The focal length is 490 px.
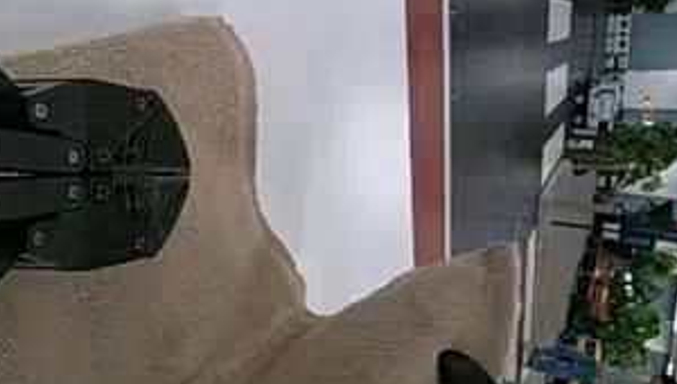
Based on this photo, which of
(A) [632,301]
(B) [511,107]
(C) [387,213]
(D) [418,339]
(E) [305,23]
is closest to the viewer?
(D) [418,339]

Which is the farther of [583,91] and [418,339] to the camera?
[583,91]

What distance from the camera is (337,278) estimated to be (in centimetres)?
43.7

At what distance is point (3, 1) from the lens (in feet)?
0.657

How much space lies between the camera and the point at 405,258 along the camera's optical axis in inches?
21.86

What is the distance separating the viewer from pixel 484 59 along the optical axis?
12.223ft

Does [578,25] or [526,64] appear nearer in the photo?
[526,64]

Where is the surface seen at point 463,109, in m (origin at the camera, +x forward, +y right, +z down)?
(3.441, 0.892, -0.588)

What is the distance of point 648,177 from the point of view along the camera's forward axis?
25.808ft

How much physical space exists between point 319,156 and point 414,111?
7.983ft

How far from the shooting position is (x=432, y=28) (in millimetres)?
2799

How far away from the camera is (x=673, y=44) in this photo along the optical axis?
11.509 m

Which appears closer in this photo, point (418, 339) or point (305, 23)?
point (418, 339)

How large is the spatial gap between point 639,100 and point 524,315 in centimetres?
878.3

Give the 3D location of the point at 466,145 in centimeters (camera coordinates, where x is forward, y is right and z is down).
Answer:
(356.0, 93.7, -34.1)

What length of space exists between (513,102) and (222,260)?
4.804 metres

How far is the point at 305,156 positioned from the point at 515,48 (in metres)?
4.713

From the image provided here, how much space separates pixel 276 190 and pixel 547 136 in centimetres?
678.0

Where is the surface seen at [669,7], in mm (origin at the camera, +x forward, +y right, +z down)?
(11460, 8083, -4498)

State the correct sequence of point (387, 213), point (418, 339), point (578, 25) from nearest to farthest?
point (418, 339)
point (387, 213)
point (578, 25)

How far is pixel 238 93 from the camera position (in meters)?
0.285

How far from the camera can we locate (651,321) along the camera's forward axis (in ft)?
31.781

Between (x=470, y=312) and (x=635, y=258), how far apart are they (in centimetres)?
1294.1
